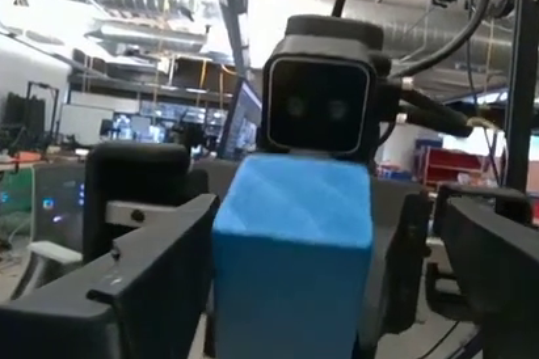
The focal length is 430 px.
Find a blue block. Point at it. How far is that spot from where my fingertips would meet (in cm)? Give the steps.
Where the fingertips would meet: pixel (336, 215), depth ≈ 11.0 cm
Blue block: pixel (291, 229), depth ≈ 8.0 cm
Ahead = object depth − fingertip depth = 8.0 − 11.0 = -3.0 cm
Right of the fingertips ≈ -1.1 cm
Down from the fingertips ≈ -0.3 cm
Distance = √(ahead² + right² + down²) = √((-3.0)² + (-1.1)² + (-0.3)²) = 3.2 cm
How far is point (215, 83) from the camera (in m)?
5.298
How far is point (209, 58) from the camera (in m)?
5.169
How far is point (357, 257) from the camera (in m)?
0.079
